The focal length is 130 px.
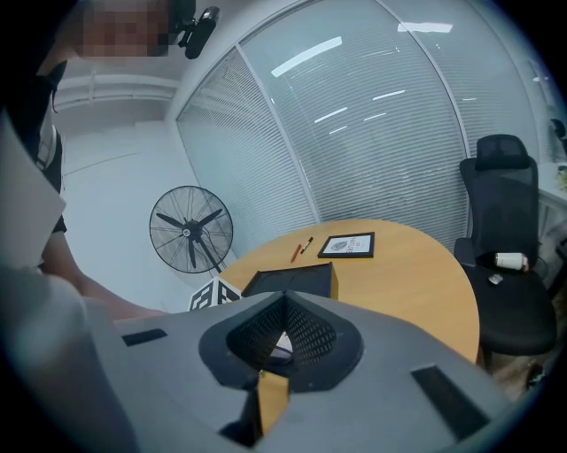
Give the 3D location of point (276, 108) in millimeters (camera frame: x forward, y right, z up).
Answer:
(712, -51, 773)

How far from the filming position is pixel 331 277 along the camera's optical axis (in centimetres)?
28.5

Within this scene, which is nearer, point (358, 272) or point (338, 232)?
point (358, 272)

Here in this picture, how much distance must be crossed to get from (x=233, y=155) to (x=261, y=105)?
43.8cm

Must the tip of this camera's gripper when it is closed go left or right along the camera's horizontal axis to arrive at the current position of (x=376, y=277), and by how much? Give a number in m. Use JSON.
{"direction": "right", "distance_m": 0.253}

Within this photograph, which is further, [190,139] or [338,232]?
[190,139]

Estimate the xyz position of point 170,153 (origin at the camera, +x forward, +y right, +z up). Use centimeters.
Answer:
(113.7, -129.6, 82.5)

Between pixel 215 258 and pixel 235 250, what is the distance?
31.5cm

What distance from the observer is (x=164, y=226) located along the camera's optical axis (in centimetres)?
90.7

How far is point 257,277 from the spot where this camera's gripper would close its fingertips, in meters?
0.332

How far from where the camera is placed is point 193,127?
101.8 cm

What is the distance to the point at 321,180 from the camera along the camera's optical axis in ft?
2.669

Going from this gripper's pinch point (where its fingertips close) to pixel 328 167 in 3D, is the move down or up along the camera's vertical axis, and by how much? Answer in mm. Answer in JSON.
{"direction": "up", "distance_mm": 411}

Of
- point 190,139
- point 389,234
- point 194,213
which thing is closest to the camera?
point 389,234

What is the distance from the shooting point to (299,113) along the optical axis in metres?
0.683

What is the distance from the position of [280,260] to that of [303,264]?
13.5 centimetres

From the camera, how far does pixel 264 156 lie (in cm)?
88.6

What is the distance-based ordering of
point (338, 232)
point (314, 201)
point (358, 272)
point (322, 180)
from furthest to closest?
point (314, 201) → point (322, 180) → point (338, 232) → point (358, 272)

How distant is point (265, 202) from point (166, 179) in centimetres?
116.2

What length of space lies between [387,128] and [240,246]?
60.97 inches

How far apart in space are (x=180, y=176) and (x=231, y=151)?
0.746 metres

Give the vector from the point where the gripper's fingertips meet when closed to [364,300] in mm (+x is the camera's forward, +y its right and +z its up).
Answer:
(155, 193, -121)

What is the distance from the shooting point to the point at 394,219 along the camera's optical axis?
0.708m

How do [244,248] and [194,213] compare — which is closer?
[194,213]

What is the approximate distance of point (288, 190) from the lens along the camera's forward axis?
0.926m

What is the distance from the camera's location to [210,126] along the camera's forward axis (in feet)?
3.102

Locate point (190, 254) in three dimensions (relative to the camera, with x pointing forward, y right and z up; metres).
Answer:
(1.018, -0.817, -0.249)
